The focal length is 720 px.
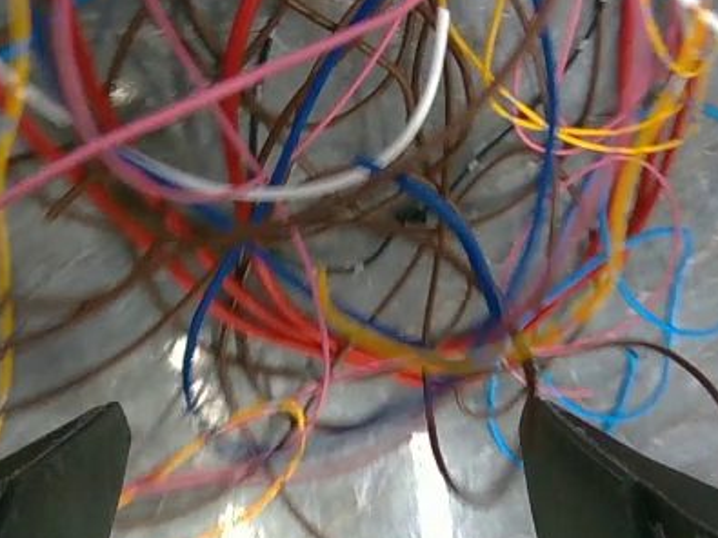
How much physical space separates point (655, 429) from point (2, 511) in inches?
9.60

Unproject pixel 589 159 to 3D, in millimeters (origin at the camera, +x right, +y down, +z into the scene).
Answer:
(66, -31, 209)

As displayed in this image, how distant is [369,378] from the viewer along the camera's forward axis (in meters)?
0.194

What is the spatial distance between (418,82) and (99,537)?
122 mm

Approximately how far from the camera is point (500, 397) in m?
0.221

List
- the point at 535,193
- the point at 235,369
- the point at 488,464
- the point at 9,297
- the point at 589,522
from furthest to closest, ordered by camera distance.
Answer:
the point at 488,464 > the point at 535,193 > the point at 235,369 > the point at 9,297 > the point at 589,522

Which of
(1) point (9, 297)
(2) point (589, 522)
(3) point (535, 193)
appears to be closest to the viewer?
(2) point (589, 522)

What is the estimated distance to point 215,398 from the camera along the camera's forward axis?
17.1 cm

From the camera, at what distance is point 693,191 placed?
0.242 meters

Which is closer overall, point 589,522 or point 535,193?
point 589,522

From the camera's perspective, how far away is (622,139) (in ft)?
0.698

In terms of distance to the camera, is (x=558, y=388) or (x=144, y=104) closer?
(x=144, y=104)

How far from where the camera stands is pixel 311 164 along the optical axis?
0.545 ft

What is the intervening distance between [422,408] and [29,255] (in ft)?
0.381

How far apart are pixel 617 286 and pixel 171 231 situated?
0.149 metres

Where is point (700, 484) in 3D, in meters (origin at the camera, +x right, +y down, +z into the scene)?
(0.048, 0.030, 0.099)

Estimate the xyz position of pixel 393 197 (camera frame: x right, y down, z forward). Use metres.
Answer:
(0.008, -0.017, 0.180)

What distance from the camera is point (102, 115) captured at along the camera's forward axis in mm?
134

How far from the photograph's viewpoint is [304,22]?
0.156 meters

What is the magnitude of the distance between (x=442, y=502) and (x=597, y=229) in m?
0.097

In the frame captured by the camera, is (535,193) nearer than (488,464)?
Yes

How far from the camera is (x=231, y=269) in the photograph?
0.524 ft

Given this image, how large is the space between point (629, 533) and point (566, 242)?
12.9 centimetres
